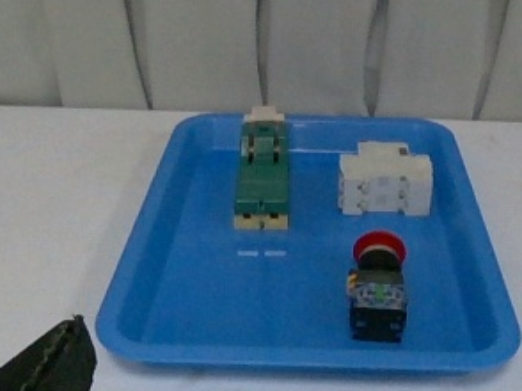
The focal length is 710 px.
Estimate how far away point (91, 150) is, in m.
0.688
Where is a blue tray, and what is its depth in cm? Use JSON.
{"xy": [181, 294], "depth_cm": 50.8}
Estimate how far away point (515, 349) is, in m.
0.427
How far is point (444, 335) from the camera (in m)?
0.474
